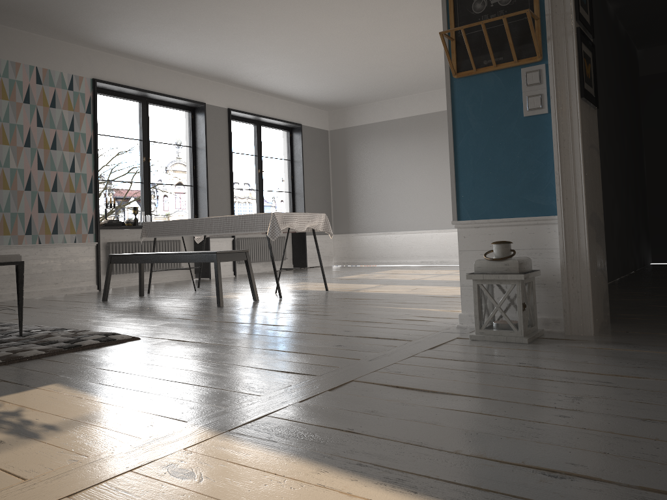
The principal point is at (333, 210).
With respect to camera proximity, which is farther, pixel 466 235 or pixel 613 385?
pixel 466 235

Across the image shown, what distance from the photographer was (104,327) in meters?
3.78

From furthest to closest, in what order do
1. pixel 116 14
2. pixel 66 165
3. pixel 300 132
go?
pixel 300 132
pixel 66 165
pixel 116 14

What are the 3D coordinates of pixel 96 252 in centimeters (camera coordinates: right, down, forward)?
(-290, 51, 703)

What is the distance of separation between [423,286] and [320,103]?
5.54 meters

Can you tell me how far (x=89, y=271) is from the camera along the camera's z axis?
22.8 feet

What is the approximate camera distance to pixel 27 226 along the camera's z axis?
638 cm

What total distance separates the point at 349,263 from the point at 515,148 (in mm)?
7944

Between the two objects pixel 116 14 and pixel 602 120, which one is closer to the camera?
pixel 602 120

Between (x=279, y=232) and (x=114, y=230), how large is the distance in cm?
341

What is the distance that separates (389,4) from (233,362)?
4.75 metres

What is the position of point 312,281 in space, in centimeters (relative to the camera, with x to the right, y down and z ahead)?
(-26, 88, 716)

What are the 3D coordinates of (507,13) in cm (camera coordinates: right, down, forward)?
(93, -106, 310)

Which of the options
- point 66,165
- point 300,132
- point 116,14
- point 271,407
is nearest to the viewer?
point 271,407

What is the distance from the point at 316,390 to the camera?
1996mm

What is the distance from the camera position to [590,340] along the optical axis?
2685 mm

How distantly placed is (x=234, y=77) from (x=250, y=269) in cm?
441

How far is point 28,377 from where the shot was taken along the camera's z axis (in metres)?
2.40

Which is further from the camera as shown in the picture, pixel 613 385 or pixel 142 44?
pixel 142 44

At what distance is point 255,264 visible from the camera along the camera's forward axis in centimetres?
971

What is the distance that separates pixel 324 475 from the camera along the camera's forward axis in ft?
4.22

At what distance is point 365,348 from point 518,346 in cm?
70

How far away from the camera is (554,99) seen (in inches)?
115
